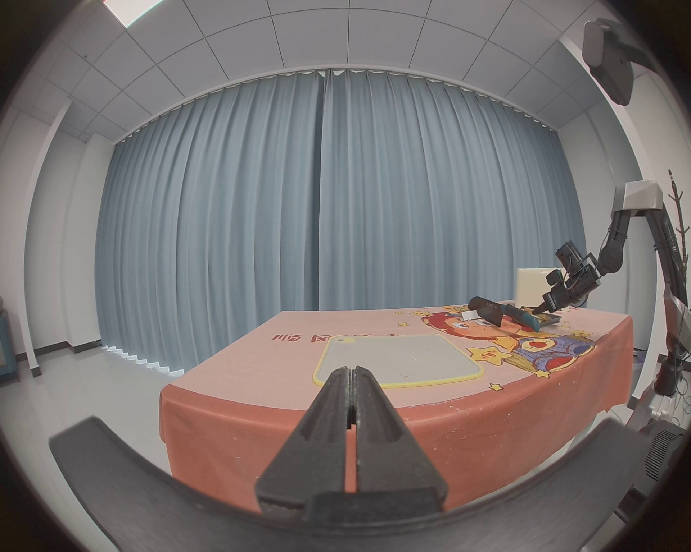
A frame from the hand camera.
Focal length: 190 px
Q1. Distance of point column 482, row 200 from the lens?
A1. 1.22 metres

Q2. How far from point column 388, row 202 is point column 299, row 334?
A2. 1.12 metres

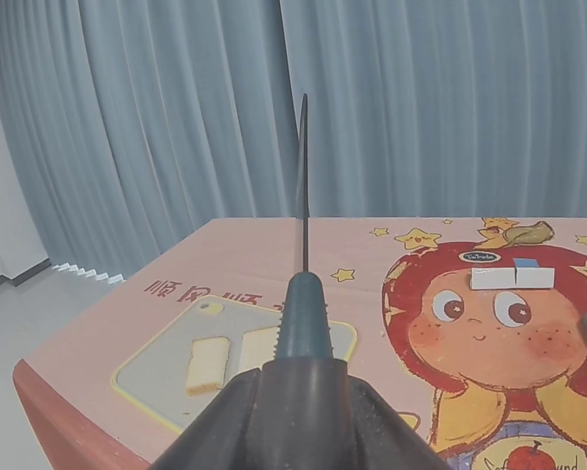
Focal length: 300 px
Q3. Distance of point column 166, row 75 from the lens?
A3. 1.27 metres

Q4. How far from point column 125, row 73 is point column 501, row 252?
A4. 1.77 metres

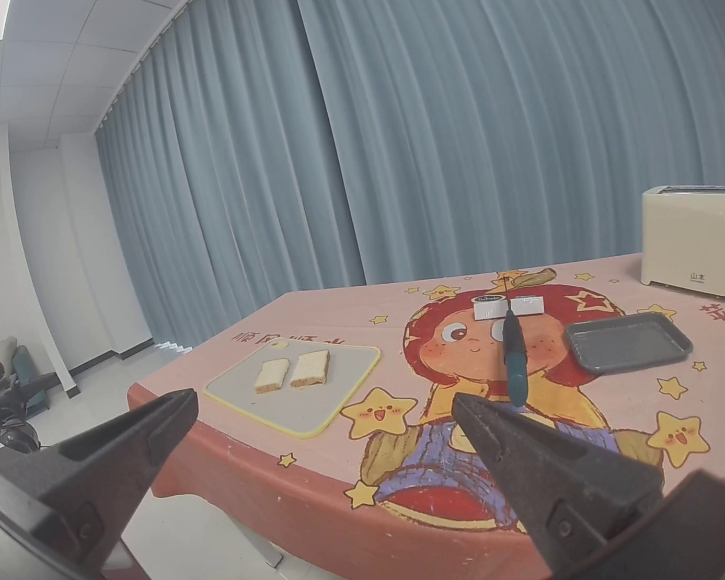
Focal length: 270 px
Q5. Distance of point column 243, row 217 from the lens?
A5. 1.57 metres

Q6. How far from point column 243, row 217 is point column 234, row 53?
A6. 1.04 metres

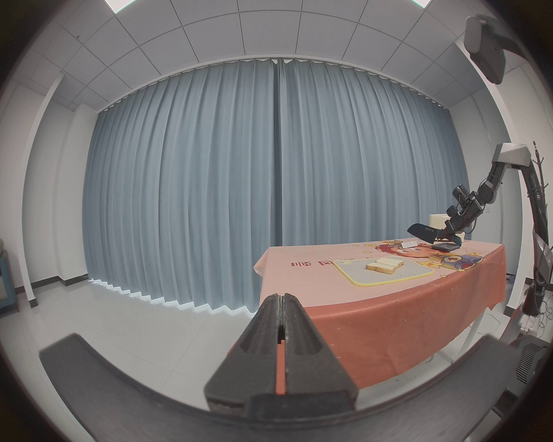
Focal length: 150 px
Q7. Distance of point column 326, row 217 from the lens?
A7. 1.29 metres

Q8. How far from point column 154, row 194 is point column 175, row 218?
A8. 0.37 metres

